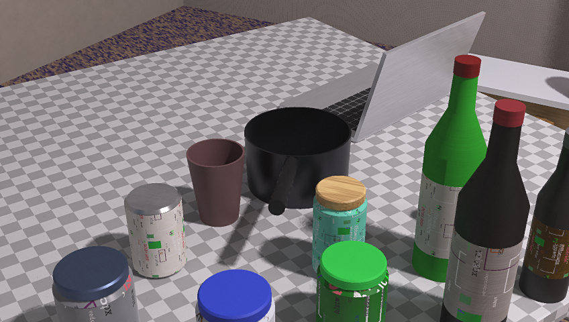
Tell me the distance from the viewpoint to the jar seen at <351, 284>. (Unit: inches)
around 30.0 inches
Which lies at a shorter distance from the camera: the cup seen at <217, 180> or the bottle seen at <447, 170>?
the bottle
The surface at <201, 66> or the laptop seen at <395, 80>: which one is farther away from the camera?
the surface at <201, 66>
in the picture how much farther away the surface at <223, 151> is than the surface at <388, 298>
(Unit: inches)
around 5.9 inches
Tell me the distance between the camera and the surface at <335, 257>. (Unit: inches)
around 31.3 inches
